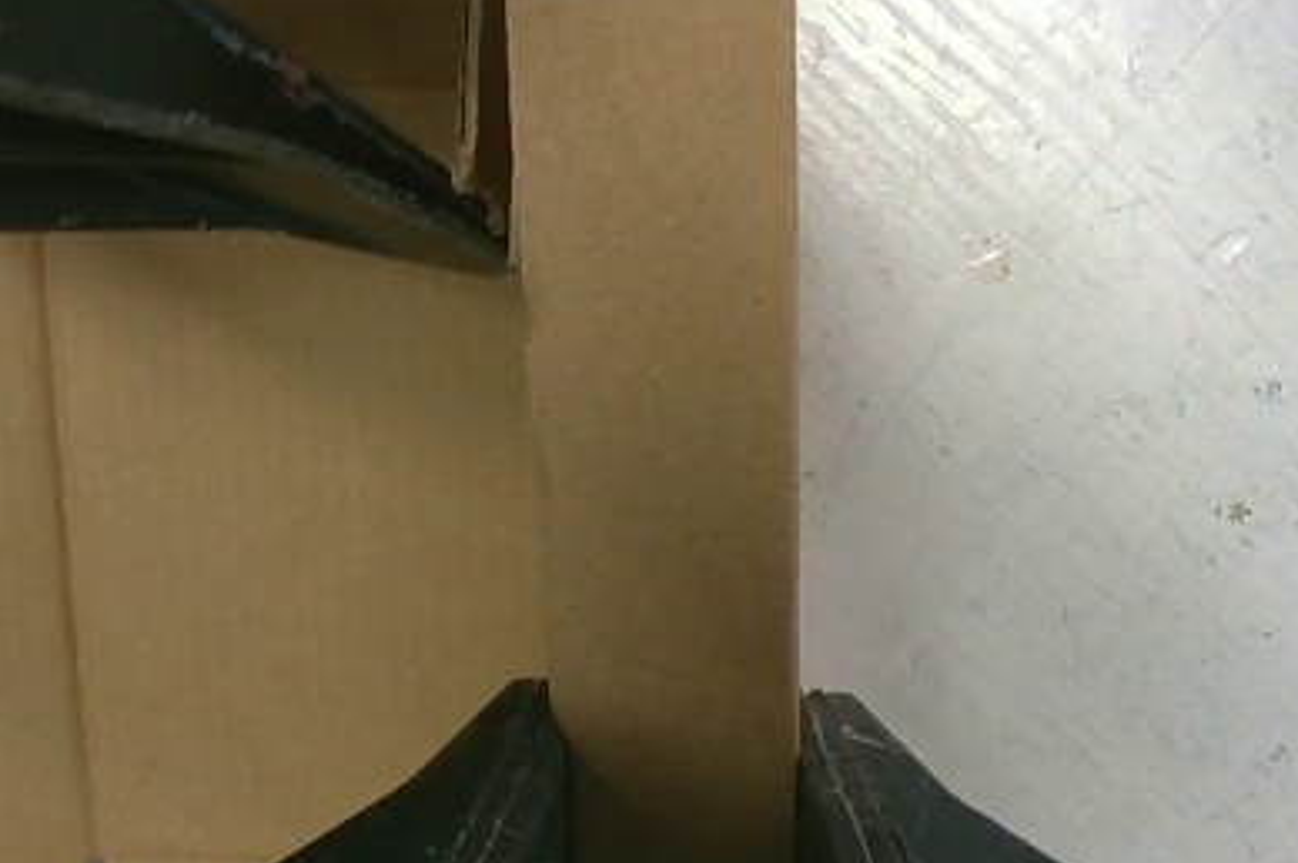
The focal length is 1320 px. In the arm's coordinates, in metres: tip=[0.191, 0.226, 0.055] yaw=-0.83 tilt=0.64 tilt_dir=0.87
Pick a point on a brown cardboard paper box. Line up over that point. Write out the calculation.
Brown cardboard paper box: pixel (242, 506)
Where the gripper would land: (660, 659)
Offset right in the image ≈ -0.070 m
Offset up in the image ≈ 0.004 m
Image right, in the arm's axes = (cos(yaw), sin(yaw)) = (cos(-0.83), sin(-0.83)) = (0.675, -0.738)
Image up, in the arm's axes = (-sin(yaw), cos(yaw)) = (0.738, 0.675)
Move = offset right * image right + offset up * image up = -0.070 * (0.675, -0.738) + 0.004 * (0.738, 0.675) = (-0.044, 0.054) m
Target = tip + move = (0.191, 0.226) + (-0.044, 0.054) = (0.147, 0.280) m
Length of the move = sqrt((-0.044)^2 + 0.054^2) = 0.070 m
Lined up before moving (within 0.02 m)? 0.070 >= 0.02, so no
